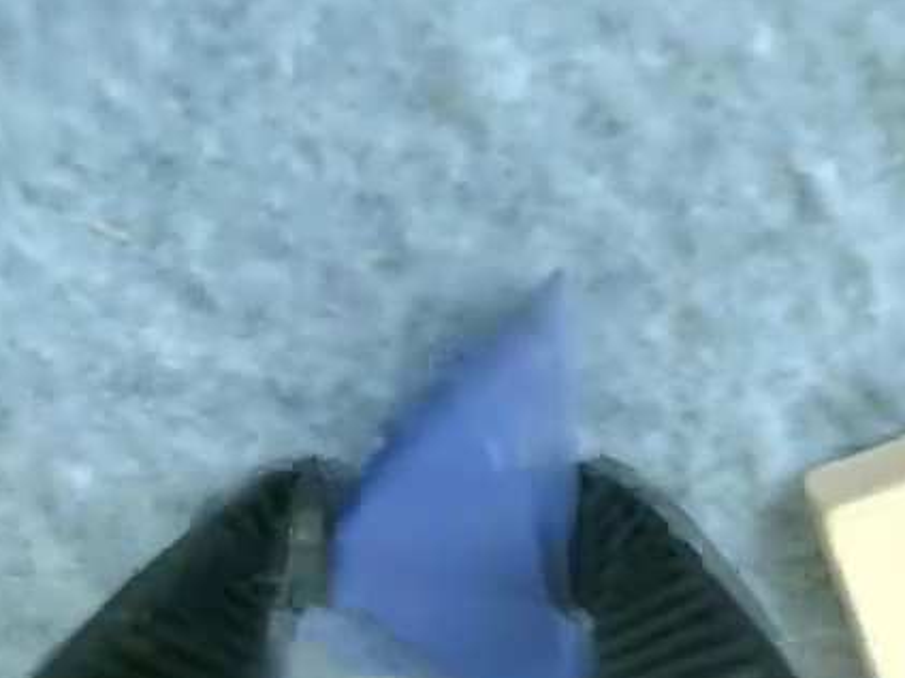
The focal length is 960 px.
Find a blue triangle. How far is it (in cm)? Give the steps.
Position in the image: (455, 534)
Opposite edges: (344, 517), (572, 510)
Size in the image = sqrt((572 - 344)^2 + (517 - 510)^2) = 228 px
Actual size: about 2.6 cm
Depth = focal length * actual size / size in the image = 960 * 2.6 / 228 = 10.9 cm
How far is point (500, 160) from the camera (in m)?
0.10
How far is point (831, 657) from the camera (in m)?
0.13
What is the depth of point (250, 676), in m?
0.09
